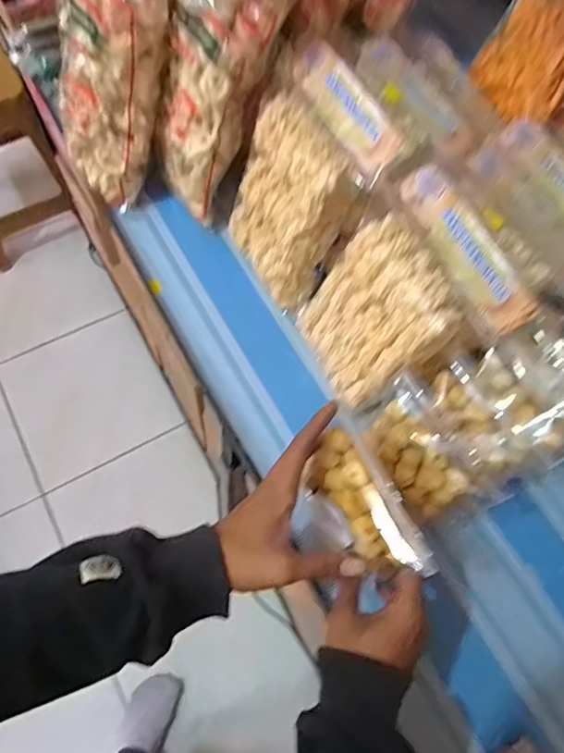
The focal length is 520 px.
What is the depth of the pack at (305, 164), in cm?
60.8
